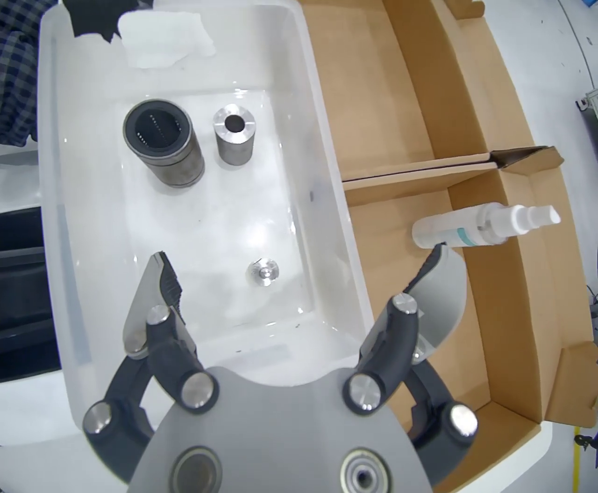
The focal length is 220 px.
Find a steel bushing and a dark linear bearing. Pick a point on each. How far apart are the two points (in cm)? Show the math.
Steel bushing: pixel (233, 136), depth ~ 20.1 cm
Dark linear bearing: pixel (163, 140), depth ~ 20.6 cm
Difference across the image ~ 6.7 cm
Depth difference = 20.6 - 20.1 = 0.5 cm
Distance = sqrt(difference across the image**2 + depth difference**2) = sqrt(6.7**2 + 0.5**2) = 6.7 cm
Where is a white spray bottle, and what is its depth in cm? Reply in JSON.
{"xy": [481, 227], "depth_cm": 19.5}
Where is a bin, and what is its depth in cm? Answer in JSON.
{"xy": [326, 187], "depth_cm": 17.9}
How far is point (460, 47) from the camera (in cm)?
26.7
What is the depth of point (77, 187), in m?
0.154
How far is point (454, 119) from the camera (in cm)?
26.6
